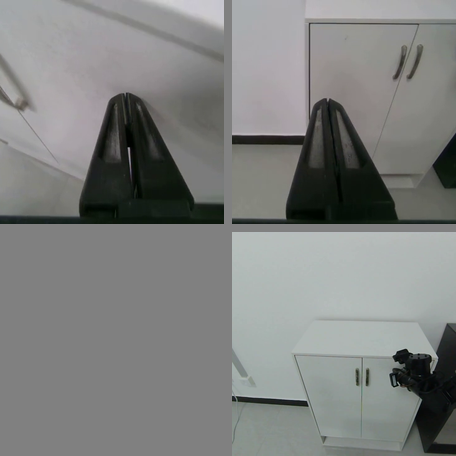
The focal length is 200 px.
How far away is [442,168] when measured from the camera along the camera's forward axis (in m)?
1.108

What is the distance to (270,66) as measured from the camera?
834mm

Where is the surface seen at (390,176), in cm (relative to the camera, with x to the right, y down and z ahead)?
(23.5, 33.4, 110.5)

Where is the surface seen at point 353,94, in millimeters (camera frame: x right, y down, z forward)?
(24, -51, 624)

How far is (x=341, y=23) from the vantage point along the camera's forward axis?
476 mm

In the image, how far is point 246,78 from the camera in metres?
0.855

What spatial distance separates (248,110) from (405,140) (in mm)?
738

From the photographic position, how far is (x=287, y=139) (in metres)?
1.136

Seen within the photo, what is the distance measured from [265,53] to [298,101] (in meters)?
0.282

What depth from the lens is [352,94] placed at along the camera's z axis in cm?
62.2

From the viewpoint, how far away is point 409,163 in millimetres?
928

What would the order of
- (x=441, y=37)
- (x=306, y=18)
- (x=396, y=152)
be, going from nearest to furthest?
(x=306, y=18), (x=441, y=37), (x=396, y=152)

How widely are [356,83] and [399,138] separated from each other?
31.9 cm

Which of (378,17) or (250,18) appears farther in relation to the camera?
(250,18)

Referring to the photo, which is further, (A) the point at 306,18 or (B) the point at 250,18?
(B) the point at 250,18

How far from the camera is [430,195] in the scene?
3.601 feet

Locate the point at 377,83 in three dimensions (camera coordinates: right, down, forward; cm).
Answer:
(9.5, -8.2, 61.3)

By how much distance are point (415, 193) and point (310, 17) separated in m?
0.992

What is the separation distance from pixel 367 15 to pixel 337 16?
72 millimetres

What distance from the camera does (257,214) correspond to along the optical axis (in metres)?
0.870

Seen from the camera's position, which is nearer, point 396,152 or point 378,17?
point 378,17

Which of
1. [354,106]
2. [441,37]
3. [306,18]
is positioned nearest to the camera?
[306,18]

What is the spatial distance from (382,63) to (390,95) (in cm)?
12.3
